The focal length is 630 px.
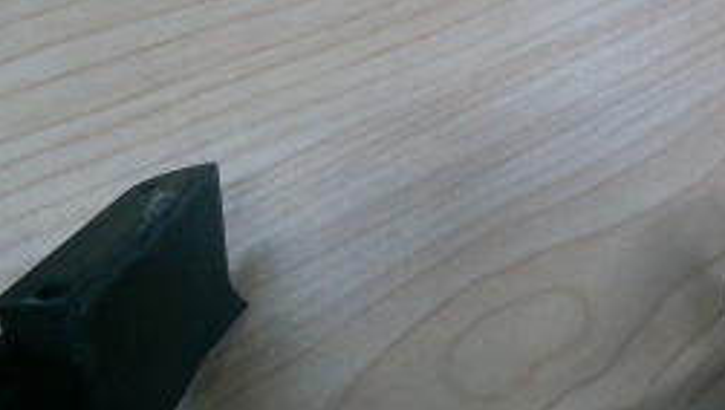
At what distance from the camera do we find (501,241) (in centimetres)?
10.2

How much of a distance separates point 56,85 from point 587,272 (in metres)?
0.10

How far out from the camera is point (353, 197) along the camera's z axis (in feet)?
0.35

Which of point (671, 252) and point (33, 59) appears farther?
point (33, 59)

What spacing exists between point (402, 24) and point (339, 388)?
0.07 metres

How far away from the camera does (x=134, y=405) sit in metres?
0.07

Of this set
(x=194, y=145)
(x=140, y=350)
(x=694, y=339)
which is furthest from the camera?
(x=194, y=145)

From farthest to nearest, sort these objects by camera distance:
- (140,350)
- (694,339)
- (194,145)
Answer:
(194,145) → (694,339) → (140,350)

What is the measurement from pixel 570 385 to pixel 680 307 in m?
0.02

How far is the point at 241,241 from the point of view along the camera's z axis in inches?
4.18

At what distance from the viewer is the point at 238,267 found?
10.4 cm

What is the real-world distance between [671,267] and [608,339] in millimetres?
17

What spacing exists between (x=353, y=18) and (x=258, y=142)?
3.3 centimetres

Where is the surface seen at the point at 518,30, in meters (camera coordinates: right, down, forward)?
(0.031, -0.035, 0.120)

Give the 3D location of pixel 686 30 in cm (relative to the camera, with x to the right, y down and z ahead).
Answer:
(6.4, -3.5, 11.7)

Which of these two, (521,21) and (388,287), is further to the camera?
(521,21)

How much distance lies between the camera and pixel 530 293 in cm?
9.8

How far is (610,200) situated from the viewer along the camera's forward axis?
4.08 inches

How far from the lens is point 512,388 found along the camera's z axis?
3.64 inches

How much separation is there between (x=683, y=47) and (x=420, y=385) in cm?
8.2

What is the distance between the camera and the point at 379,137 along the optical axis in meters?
0.11

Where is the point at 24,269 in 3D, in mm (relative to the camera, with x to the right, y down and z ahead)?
(-54, 10, 107)

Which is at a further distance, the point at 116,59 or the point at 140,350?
the point at 116,59
